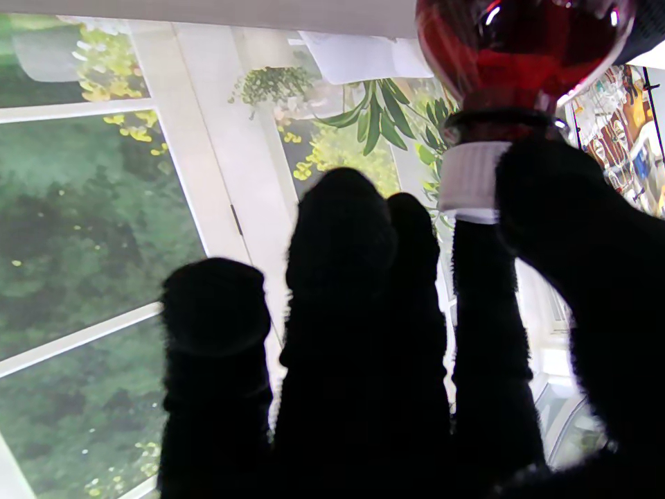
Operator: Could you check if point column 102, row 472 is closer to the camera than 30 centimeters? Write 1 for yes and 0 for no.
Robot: 0
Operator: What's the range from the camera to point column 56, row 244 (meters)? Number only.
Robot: 0.380
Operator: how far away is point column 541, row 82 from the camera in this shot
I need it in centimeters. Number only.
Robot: 9.1
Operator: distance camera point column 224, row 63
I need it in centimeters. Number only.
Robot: 46.5
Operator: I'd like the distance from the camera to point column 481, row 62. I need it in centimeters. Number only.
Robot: 9.4
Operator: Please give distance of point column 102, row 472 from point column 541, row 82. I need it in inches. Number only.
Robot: 19.3
